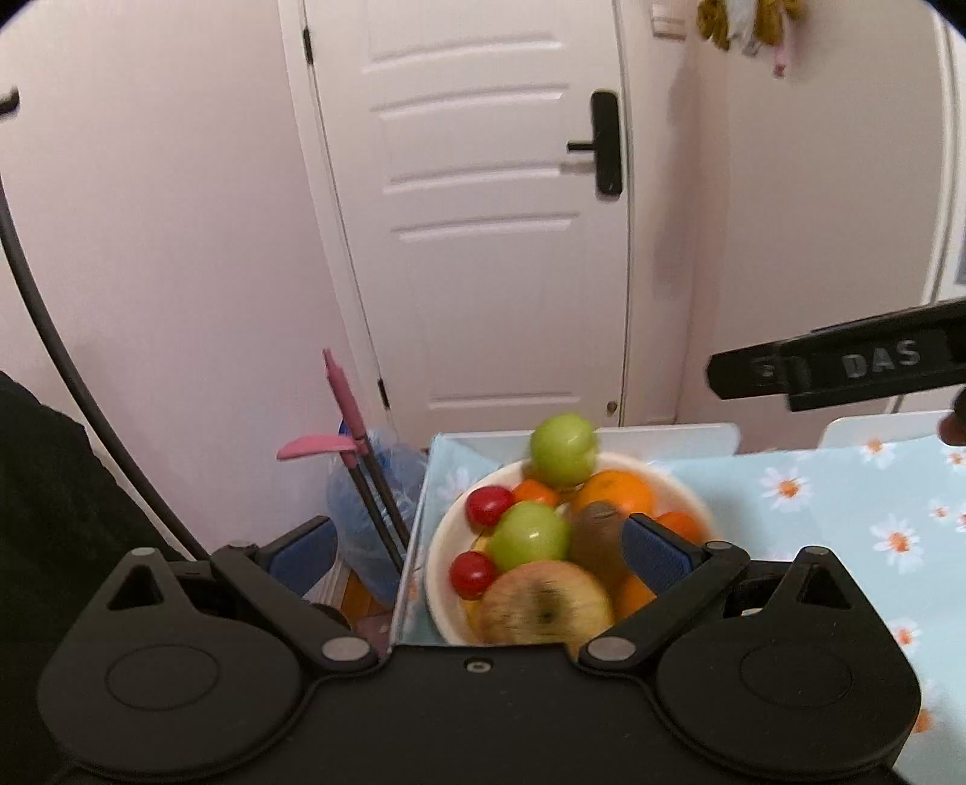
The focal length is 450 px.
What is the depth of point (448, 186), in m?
1.053
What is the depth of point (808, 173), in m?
0.496
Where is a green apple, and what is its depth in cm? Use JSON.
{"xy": [564, 450], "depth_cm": 31.2}
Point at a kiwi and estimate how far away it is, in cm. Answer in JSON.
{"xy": [595, 537], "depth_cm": 25.4}
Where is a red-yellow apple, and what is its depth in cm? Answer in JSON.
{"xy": [546, 604], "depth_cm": 22.3}
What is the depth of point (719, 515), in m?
0.331
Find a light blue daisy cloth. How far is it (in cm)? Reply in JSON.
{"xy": [846, 514], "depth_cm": 29.9}
